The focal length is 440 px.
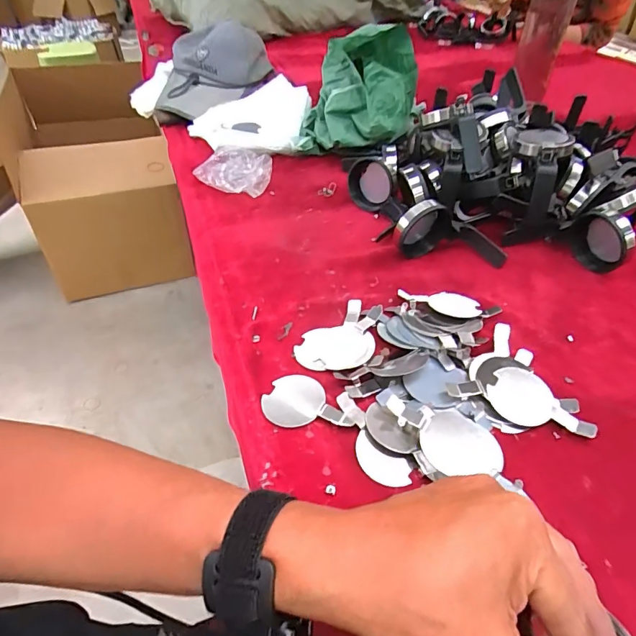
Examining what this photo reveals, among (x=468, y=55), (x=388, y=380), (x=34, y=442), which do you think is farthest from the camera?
(x=468, y=55)

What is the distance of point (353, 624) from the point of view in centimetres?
18.4

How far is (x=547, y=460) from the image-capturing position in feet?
1.121

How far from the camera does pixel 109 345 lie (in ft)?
4.261

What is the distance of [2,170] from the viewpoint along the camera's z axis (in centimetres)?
118.7

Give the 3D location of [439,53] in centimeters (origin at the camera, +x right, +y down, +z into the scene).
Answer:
(35.9, -77.8, 130.2)

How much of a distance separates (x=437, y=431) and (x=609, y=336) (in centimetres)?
22.4

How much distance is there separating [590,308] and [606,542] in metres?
0.250

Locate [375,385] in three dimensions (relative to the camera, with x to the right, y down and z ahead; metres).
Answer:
(0.050, 0.059, 0.382)

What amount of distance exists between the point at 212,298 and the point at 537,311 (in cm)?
33.9

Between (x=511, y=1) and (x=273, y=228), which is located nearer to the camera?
(x=273, y=228)

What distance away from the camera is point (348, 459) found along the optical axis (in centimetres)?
33.8

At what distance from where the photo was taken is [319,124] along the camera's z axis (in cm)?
68.9

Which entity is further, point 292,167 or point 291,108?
point 291,108

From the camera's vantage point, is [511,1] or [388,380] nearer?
[388,380]

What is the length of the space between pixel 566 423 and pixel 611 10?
1849mm

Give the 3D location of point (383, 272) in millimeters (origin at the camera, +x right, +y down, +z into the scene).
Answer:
(74, -52, 503)

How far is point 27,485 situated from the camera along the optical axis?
0.228m

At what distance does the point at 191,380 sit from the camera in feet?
4.041

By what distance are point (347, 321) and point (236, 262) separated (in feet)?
0.518

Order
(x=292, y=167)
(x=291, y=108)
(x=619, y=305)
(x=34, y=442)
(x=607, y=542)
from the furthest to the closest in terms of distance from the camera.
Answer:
1. (x=291, y=108)
2. (x=292, y=167)
3. (x=619, y=305)
4. (x=607, y=542)
5. (x=34, y=442)

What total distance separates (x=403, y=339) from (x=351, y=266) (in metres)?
0.131

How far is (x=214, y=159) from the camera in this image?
62.2 centimetres
